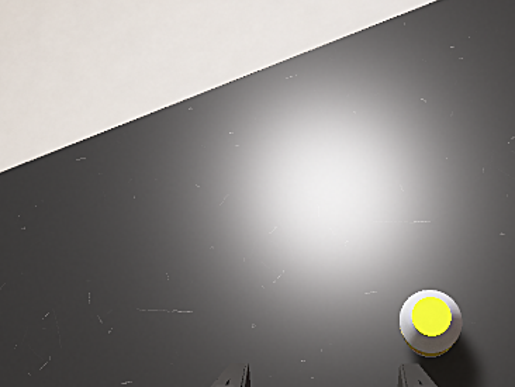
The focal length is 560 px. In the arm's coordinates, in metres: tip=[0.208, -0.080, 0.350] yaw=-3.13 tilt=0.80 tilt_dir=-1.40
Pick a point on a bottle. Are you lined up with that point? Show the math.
Bottle: pixel (429, 322)
Spot straight below the gripper: (394, 385)
Gap right in the picture ≈ 0.034 m
Gap up in the picture ≈ 0.046 m
Picture right, in the arm's axes = (cos(yaw), sin(yaw)) = (cos(-3.13), sin(-3.13)) = (-1.000, -0.012)
Picture up, in the arm's axes = (-sin(yaw), cos(yaw)) = (0.012, -1.000)
Move = gap right × picture right + gap up × picture up = 0.034 × (-1.000, -0.012) + 0.046 × (0.012, -1.000) = (-0.033, -0.046) m
New position = tip + move = (0.208, -0.080) + (-0.033, -0.046) = (0.175, -0.126) m
Distance to move = √((-0.033)² + (-0.046)²) = 0.057 m
Lined up (within 0.02 m)? 0.057 ≥ 0.02, so no
